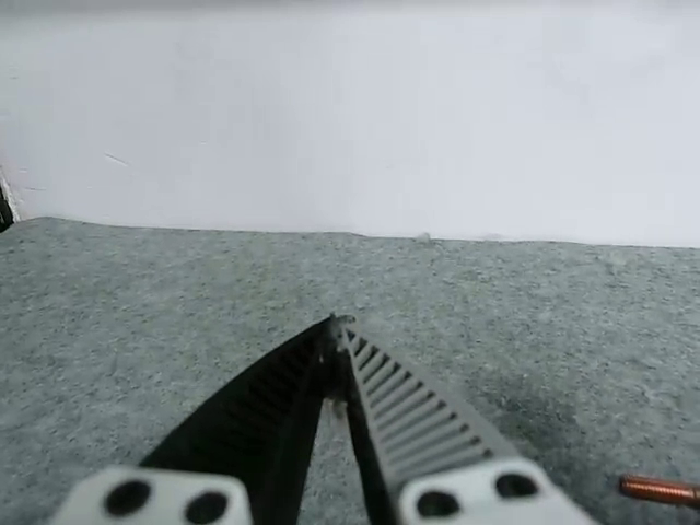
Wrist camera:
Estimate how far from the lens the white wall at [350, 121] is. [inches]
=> The depth is 16.6 inches.
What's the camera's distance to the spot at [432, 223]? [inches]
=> The camera is 18.0 inches from the spot at [432, 223].
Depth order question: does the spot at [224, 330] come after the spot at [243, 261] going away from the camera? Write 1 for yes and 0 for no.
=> 0
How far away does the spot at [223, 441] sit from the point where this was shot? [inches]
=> Close to 3.5 inches.
